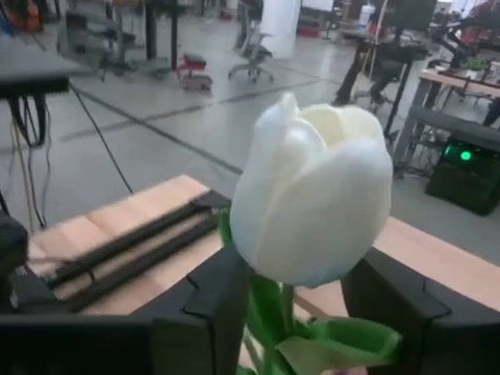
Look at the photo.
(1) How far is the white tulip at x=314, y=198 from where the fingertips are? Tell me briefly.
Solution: Close to 4.2 cm.
